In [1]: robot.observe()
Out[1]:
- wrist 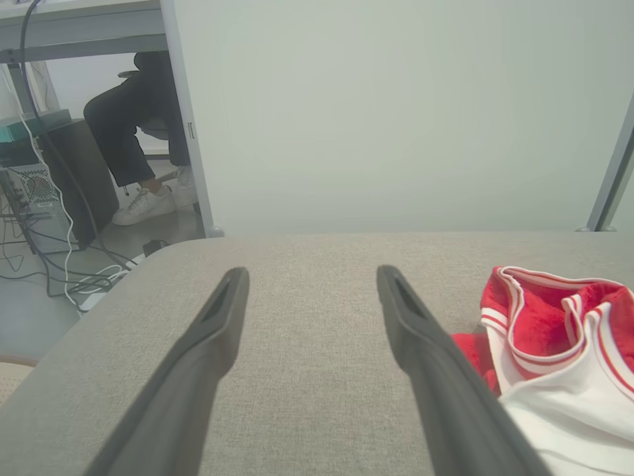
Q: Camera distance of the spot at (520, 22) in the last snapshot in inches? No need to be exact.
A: I'd say 25 inches.
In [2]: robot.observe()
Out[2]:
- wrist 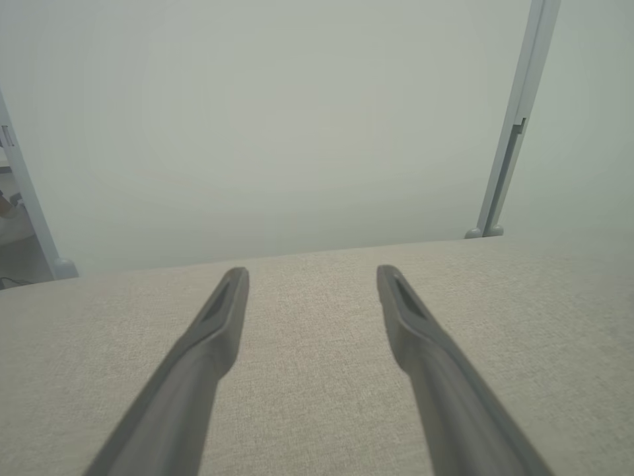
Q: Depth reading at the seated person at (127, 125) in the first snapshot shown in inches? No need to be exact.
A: The seated person at (127, 125) in the first snapshot shown sits about 58 inches away.
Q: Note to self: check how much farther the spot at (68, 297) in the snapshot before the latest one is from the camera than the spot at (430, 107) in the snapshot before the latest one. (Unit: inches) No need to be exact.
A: 13 inches, approximately.
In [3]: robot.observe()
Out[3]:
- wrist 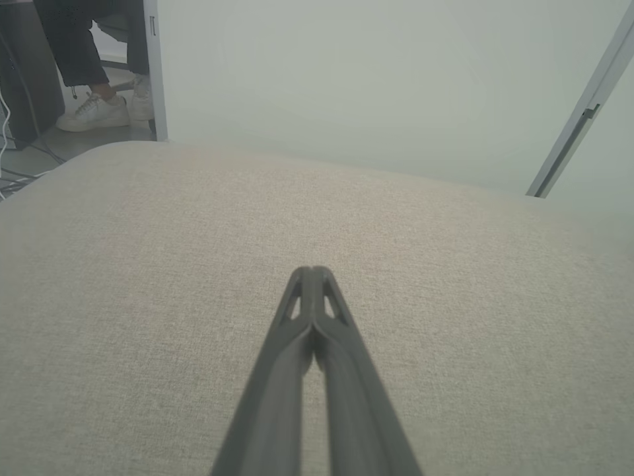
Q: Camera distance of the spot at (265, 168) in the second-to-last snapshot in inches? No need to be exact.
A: Close to 27 inches.
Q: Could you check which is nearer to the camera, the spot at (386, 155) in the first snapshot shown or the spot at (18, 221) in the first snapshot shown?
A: The spot at (386, 155) in the first snapshot shown is closer.
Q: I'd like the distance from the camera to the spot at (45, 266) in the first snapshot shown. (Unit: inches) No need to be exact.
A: The depth is 47 inches.
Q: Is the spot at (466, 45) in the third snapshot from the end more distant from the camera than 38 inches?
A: no
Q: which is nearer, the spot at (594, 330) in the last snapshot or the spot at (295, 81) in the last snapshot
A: The spot at (594, 330) in the last snapshot, it seems.
